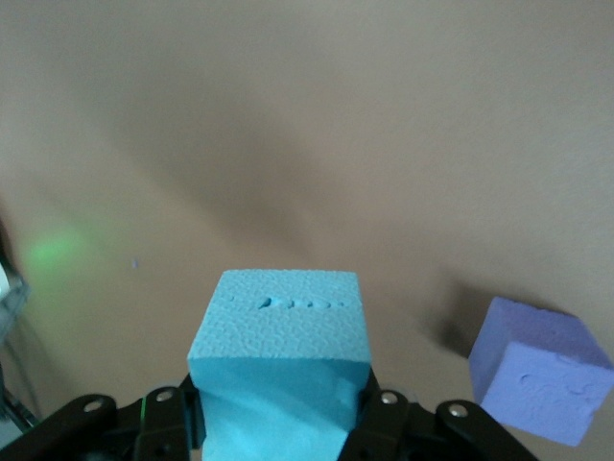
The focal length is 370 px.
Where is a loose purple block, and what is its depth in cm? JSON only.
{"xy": [537, 379], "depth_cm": 21.5}
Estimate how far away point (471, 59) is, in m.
0.227
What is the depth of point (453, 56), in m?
0.229
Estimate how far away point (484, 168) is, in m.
0.245
